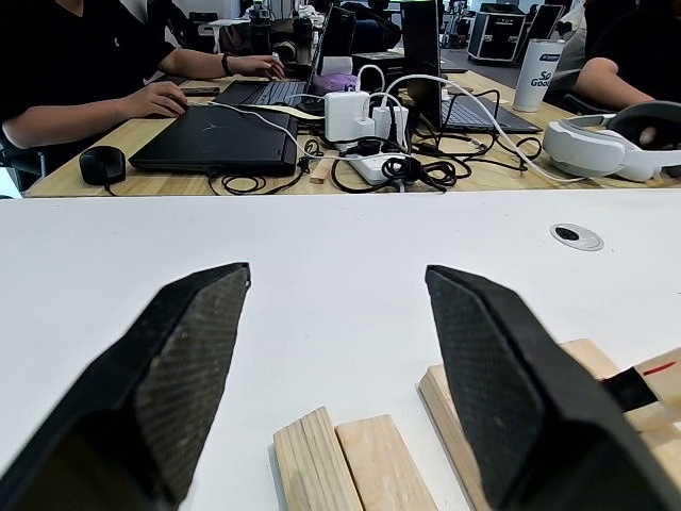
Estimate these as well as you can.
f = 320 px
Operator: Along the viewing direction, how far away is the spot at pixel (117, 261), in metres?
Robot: 0.357
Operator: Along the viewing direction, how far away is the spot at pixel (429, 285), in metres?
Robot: 0.100
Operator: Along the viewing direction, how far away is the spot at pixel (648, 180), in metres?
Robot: 0.555
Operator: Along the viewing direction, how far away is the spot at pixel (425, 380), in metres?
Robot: 0.232
